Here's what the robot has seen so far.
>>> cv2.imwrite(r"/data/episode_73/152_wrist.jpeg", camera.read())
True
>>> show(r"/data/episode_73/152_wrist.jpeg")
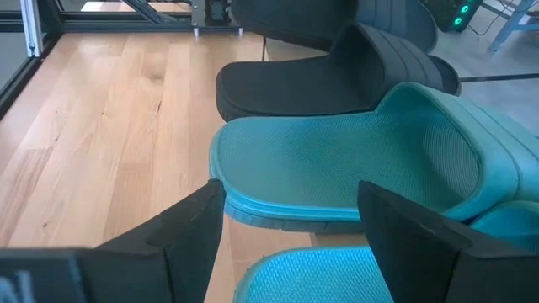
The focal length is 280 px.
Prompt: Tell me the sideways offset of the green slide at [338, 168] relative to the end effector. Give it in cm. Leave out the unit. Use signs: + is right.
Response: +3.4

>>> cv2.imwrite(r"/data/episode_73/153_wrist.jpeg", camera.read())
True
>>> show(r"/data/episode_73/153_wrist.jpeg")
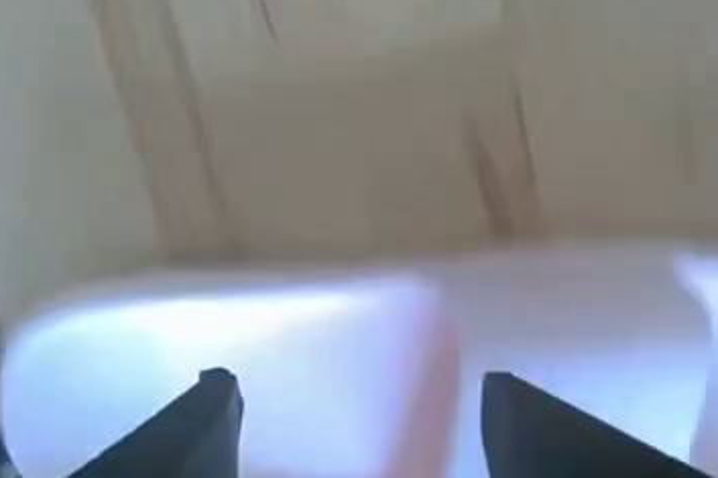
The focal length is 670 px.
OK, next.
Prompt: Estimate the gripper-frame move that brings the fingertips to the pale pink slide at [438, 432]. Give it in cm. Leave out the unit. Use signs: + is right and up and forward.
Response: +2.3, -4.3, +5.8

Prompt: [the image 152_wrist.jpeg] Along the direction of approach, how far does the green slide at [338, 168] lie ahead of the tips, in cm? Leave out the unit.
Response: 6.7

